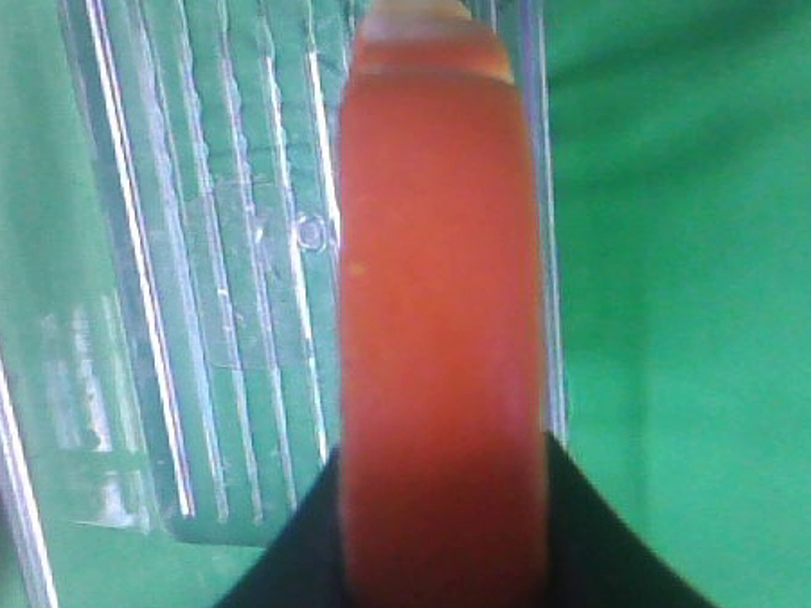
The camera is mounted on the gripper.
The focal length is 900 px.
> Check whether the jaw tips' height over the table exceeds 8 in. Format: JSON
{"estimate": false}
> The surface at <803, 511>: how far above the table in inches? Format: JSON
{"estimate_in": 0.0}
